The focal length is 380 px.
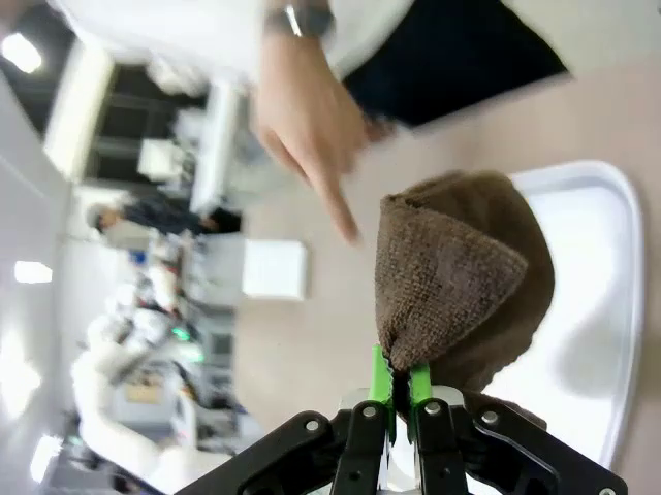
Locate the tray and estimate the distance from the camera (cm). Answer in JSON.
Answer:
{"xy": [609, 308], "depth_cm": 23.1}

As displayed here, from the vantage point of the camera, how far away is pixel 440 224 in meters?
0.114

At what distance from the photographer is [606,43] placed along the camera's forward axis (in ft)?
2.514

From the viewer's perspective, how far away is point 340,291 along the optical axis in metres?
0.593

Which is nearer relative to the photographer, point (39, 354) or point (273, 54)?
point (273, 54)

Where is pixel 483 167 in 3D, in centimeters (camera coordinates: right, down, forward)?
(16.4, -9.4, 35.9)

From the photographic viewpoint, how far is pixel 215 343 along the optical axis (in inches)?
92.91

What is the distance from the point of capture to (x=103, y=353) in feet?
3.100

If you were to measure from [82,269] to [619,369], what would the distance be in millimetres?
5194

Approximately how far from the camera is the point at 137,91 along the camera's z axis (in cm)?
456.9

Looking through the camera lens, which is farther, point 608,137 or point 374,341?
point 374,341

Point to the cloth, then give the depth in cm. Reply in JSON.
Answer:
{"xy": [464, 278], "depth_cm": 10.8}

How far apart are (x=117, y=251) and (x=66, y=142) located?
61.39 inches

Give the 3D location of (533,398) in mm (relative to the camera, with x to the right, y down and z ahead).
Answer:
(184, 123, 282)

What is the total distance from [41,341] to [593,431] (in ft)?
16.036

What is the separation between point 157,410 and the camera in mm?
4267

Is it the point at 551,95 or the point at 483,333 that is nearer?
the point at 483,333

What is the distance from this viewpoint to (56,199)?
3702 millimetres

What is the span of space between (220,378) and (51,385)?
314.4 cm
